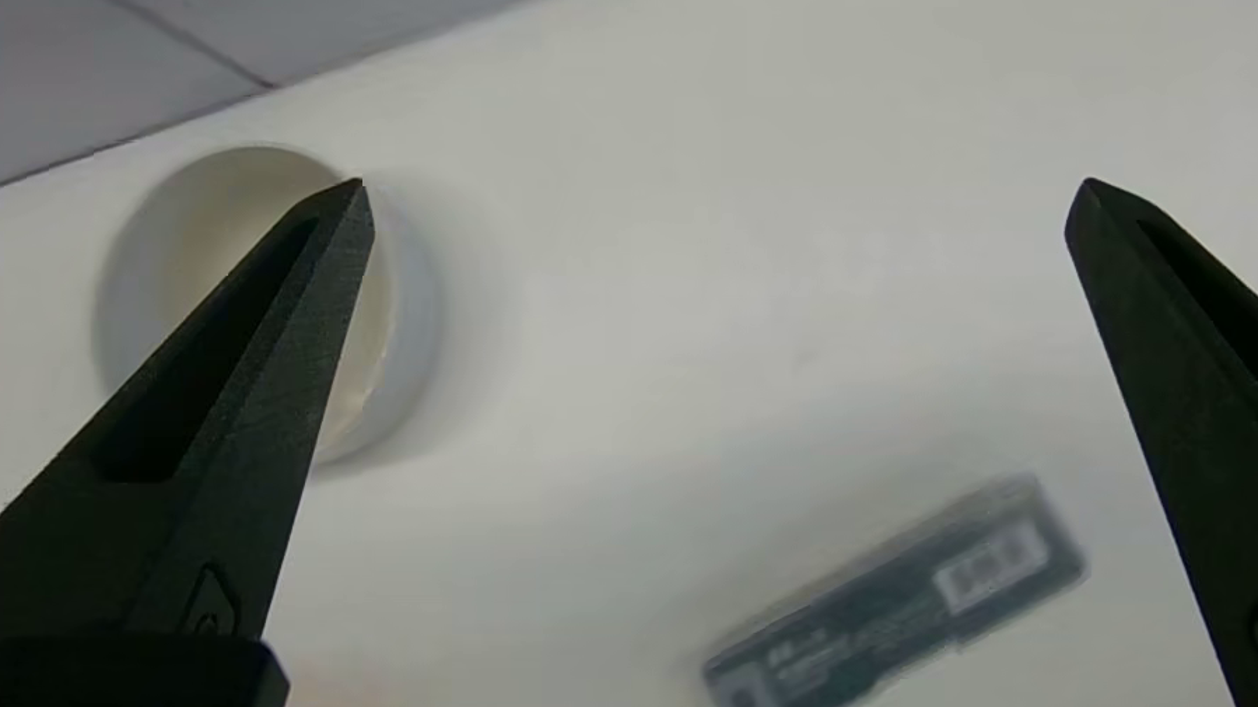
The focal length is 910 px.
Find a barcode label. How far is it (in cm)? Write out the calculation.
Location: (1006, 559)
Edges: (941, 593), (1041, 538)
Size in pixels = sqrt((1041 - 941)**2 + (593 - 538)**2) = 114 px
True size ~ 3.7 cm
Distance from the camera = focal length * true size / size in pixels = 910 * 3.7 / 114 = 29.5 cm
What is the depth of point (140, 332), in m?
0.340
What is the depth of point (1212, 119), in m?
0.321
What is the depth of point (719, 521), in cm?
32.1
